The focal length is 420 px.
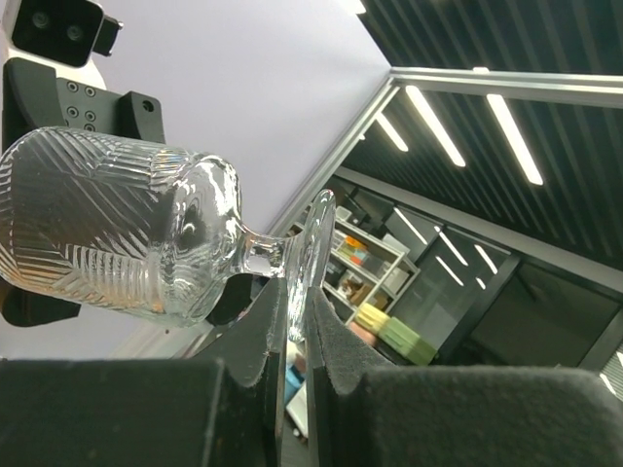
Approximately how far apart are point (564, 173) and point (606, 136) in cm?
58.0

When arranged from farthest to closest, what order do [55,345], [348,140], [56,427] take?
[348,140] > [55,345] > [56,427]

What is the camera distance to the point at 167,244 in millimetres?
133

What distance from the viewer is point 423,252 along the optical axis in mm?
4973

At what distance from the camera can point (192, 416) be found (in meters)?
0.03

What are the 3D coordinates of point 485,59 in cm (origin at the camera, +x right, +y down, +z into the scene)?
(105.0, -105.3, 257.8)

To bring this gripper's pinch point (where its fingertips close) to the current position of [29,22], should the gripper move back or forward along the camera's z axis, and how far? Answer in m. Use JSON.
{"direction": "forward", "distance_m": 0.076}

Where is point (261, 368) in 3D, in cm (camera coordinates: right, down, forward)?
(-0.9, 2.3, 7.1)

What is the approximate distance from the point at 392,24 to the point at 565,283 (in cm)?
295.0

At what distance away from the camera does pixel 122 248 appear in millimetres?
134

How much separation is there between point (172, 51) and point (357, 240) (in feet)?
14.36

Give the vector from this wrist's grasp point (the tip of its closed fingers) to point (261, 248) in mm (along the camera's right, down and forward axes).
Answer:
(-12, -14, 6)

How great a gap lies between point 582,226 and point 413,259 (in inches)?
71.98

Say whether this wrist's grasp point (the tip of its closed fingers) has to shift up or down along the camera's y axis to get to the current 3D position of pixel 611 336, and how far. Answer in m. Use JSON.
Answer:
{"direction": "down", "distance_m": 0.852}

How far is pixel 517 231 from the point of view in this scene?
440.8 centimetres

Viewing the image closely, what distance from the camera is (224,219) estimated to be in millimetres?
146

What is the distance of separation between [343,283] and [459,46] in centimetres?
288.4

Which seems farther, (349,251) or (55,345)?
(349,251)

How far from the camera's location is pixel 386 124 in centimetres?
425.9

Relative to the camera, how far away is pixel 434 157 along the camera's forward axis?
166.25 inches

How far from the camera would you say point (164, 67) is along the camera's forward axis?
0.70 m

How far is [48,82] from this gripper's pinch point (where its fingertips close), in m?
0.17

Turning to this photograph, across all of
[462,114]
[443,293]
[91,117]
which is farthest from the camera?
[443,293]

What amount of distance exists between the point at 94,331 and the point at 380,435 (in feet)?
2.94

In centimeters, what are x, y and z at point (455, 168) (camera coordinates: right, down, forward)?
(140.1, -63.3, 416.9)

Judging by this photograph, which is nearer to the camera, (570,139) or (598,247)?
(570,139)

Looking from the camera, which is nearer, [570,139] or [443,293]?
[570,139]
